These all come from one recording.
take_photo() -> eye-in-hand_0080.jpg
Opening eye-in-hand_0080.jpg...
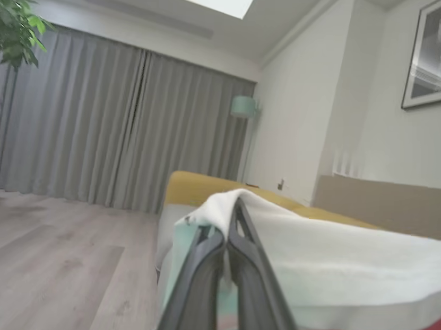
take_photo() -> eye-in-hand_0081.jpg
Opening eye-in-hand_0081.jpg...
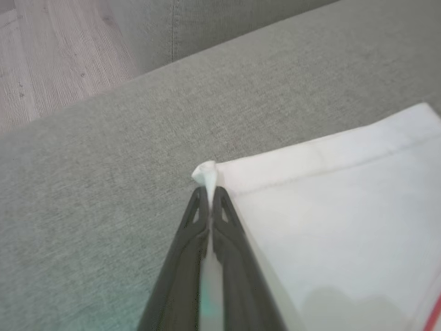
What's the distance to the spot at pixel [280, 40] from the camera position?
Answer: About 0.16 metres
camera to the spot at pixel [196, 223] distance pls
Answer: About 0.08 metres
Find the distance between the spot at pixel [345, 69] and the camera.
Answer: About 0.15 metres
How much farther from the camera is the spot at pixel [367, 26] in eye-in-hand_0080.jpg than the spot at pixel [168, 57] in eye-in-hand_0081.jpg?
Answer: 1.55 metres
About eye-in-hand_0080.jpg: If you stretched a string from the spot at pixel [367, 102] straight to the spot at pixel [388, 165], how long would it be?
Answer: About 0.54 metres
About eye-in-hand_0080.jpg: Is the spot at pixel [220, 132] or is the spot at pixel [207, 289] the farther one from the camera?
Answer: The spot at pixel [220, 132]
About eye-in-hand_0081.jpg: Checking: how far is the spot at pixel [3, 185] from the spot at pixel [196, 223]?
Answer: About 0.12 metres
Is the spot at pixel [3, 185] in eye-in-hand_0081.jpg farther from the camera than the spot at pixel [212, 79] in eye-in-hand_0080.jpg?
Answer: Nope
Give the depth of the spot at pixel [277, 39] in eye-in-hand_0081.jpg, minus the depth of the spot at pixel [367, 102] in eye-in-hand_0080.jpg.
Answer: -1.67 metres
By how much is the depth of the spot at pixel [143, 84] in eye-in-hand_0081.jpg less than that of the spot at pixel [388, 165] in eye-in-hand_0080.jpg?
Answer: 1.40 metres
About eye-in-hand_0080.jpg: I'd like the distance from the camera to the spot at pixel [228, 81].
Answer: About 3.61 metres
